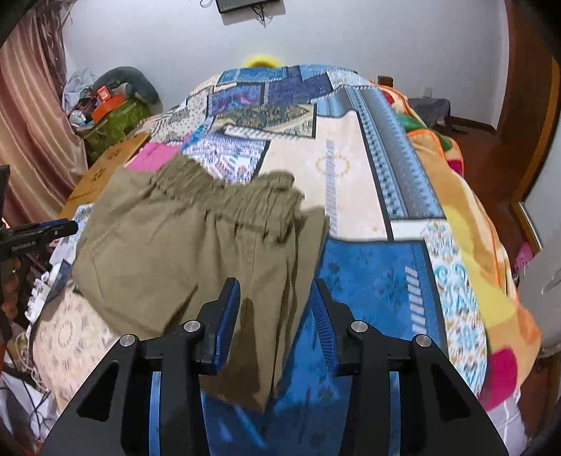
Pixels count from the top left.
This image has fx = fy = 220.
Looking at the spot at (208, 71) and the spot at (288, 321), what sits nearer the lens is the spot at (288, 321).
In camera coordinates, the spot at (372, 296) has a depth of 17.5 cm.
Of the spot at (459, 189) and the spot at (296, 197), the one sitting further away is the spot at (459, 189).
For the spot at (131, 82) versus the spot at (298, 94), closer to the camera is the spot at (298, 94).
The straight-line distance between the spot at (288, 321) and the spot at (459, 189) is 30.0 cm.
Taking depth into account, the spot at (298, 94) and the spot at (296, 197) are 48.7 cm apart.
